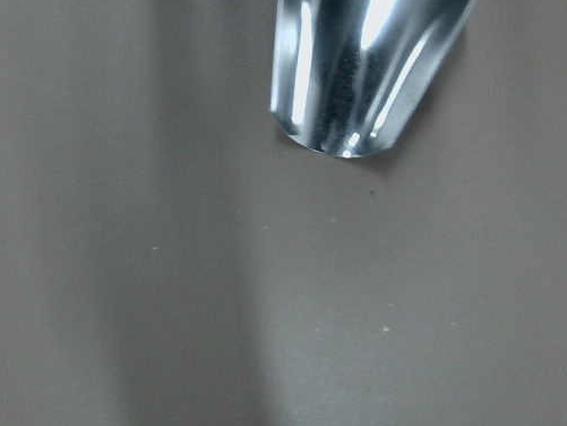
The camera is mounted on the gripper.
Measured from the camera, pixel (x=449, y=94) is 0.30 m away.
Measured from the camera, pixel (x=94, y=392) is 0.32 m away.
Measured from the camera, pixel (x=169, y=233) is 0.31 m away.
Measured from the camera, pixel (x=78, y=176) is 0.31 m away.
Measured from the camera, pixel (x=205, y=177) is 0.31 m away.
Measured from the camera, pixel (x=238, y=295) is 0.31 m away.
